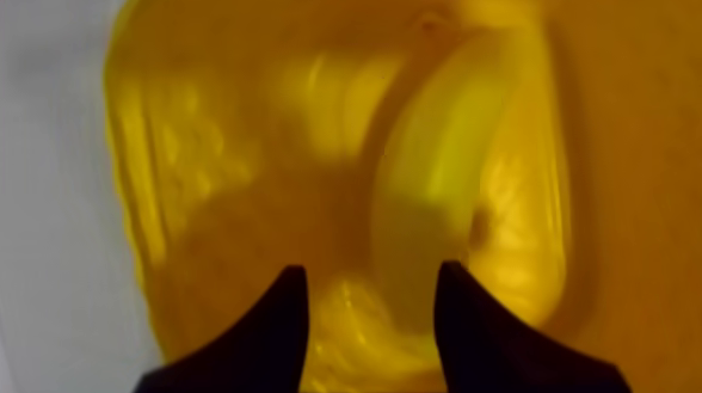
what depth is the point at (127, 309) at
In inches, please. roughly 11.2 in
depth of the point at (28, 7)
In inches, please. roughly 10.9 in
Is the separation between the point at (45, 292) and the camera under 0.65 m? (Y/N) Y
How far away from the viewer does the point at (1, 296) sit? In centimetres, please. roughly 32.2 cm
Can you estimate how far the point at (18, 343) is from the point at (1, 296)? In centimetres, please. roughly 4.5 cm
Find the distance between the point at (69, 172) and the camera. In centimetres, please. roughly 28.2 cm
